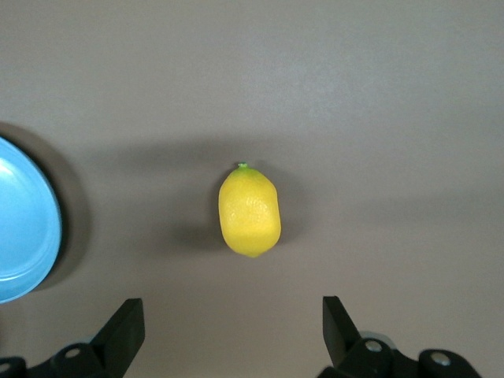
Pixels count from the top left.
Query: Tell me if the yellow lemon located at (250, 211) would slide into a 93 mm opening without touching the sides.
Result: Yes.
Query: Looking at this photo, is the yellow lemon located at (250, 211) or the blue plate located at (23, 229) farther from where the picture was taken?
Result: I think the blue plate.
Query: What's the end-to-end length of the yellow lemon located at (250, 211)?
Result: Looks like 9.3 cm.
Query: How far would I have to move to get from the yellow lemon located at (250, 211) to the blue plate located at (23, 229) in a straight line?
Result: Straight line: 26.1 cm.
